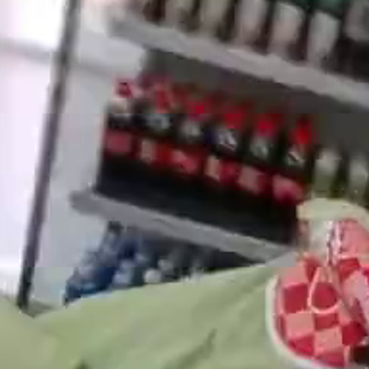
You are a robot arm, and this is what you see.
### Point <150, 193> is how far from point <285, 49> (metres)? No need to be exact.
0.4

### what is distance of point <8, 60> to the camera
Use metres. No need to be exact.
2.1

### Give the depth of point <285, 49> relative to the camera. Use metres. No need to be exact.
1.3

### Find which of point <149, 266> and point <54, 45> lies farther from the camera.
point <54, 45>

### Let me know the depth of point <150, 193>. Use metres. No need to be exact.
1.4

